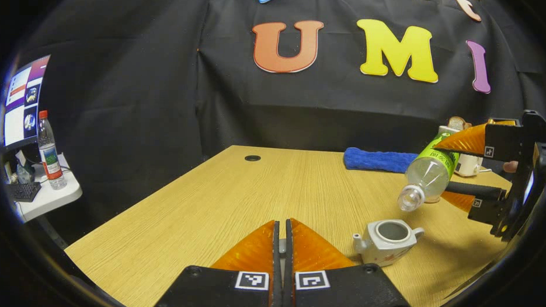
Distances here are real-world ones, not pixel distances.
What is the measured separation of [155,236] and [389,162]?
607 mm

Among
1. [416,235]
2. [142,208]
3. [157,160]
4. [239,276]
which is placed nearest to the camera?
[239,276]

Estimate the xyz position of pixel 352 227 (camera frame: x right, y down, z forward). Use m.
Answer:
(0.126, 0.137, 0.260)

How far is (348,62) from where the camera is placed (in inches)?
22.56

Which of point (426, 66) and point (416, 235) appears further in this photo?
point (426, 66)

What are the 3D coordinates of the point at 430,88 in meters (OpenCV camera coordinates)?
(0.587, -0.270, 0.468)

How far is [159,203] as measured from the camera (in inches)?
12.14

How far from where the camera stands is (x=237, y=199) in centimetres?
35.3

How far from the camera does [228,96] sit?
743 mm

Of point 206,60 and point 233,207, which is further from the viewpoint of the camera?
point 206,60

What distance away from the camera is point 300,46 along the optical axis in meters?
0.62

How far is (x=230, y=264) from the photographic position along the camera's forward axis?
86mm

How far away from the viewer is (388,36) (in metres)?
0.47

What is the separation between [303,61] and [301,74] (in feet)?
0.21

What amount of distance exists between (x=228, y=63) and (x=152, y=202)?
2.190ft

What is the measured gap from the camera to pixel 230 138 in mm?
804

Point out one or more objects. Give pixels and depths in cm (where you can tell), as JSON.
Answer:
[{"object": "monitor", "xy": [21, 100]}, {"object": "white teapot", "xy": [388, 237]}, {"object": "white side table", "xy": [51, 196]}, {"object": "blue cloth", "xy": [376, 159], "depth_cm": 51.9}, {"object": "wooden table", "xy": [233, 199], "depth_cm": 35.5}, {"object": "bottle", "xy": [48, 150]}]

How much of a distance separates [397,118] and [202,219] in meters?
0.69
